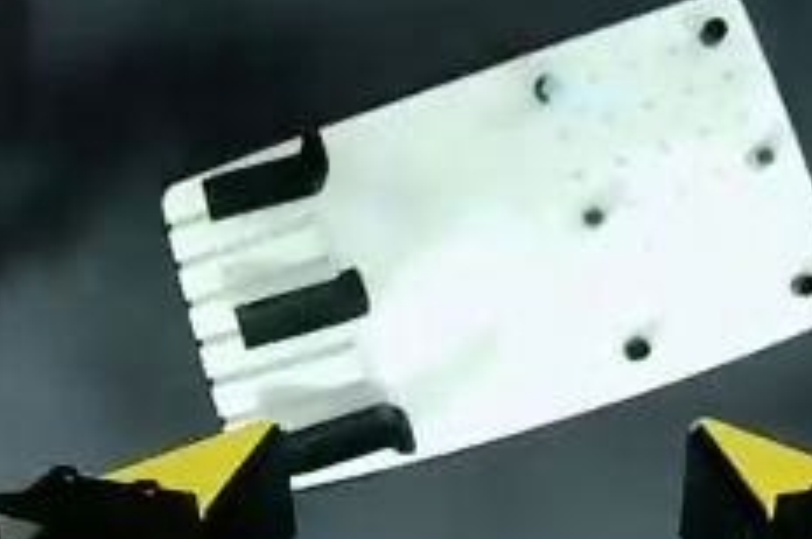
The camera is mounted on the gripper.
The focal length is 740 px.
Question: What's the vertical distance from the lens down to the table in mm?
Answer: It's 334 mm up.

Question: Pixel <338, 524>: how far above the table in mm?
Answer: Its height is 0 mm.

